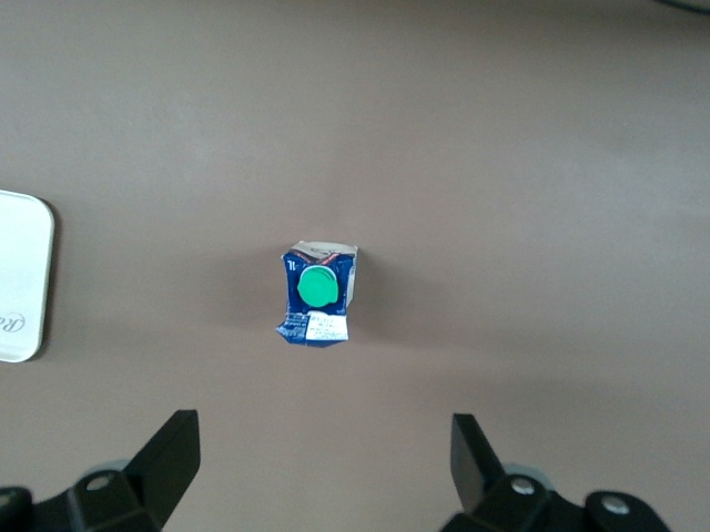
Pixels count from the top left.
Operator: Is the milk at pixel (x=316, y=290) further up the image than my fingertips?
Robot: yes
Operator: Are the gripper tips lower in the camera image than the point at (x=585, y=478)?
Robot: no
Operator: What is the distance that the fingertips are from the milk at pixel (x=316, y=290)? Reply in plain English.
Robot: approx 19.7 cm
